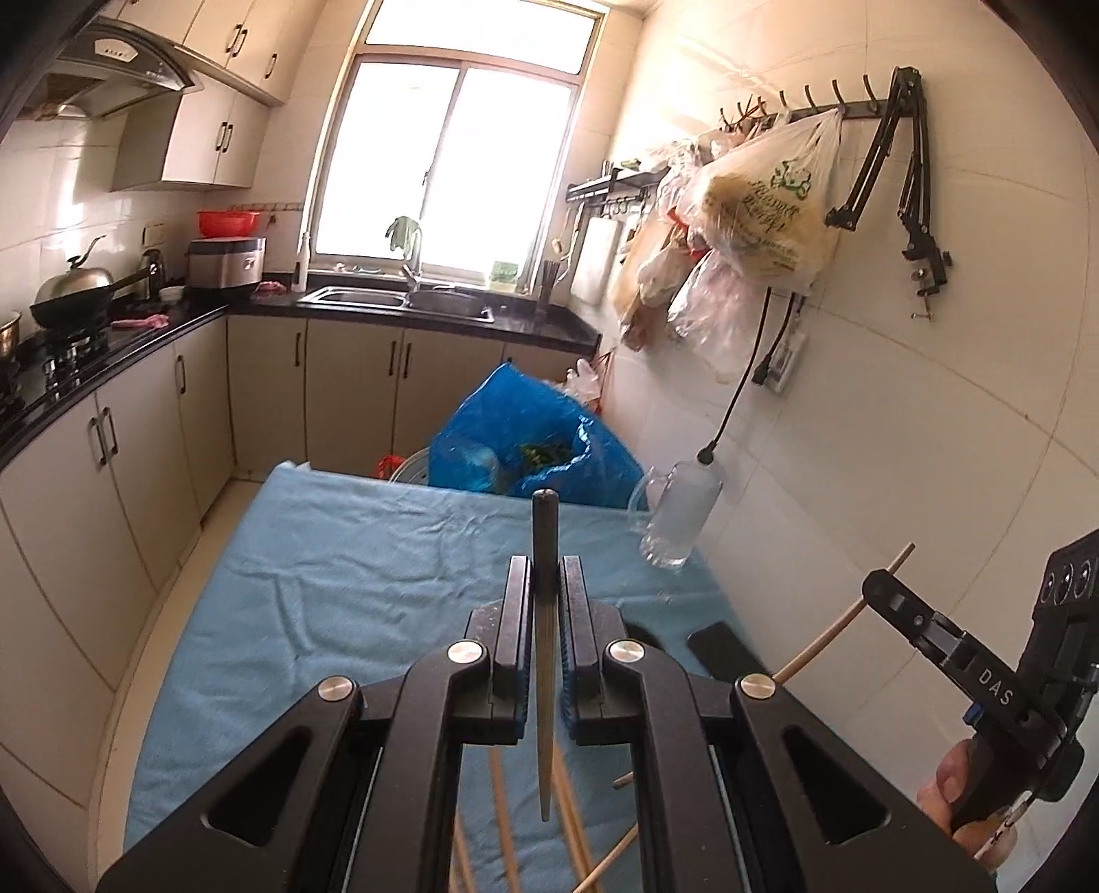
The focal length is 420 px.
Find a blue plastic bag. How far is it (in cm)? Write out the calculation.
Position in the image: (513, 411)
Opposite edges: (448, 422), (621, 443)
Span in the image = sqrt((621 - 448)**2 + (443 - 422)**2) = 174 px
True span ~ 37.7 cm
Distance = focal length * true span / span in the image = 420 * 37.7 / 174 = 91.0 cm
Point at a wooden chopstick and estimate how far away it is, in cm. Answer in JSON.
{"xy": [498, 801], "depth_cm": 27.1}
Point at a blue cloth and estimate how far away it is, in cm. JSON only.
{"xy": [341, 575], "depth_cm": 44.8}
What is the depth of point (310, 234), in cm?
160.3
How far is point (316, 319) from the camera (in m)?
1.280
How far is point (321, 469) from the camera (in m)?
1.579
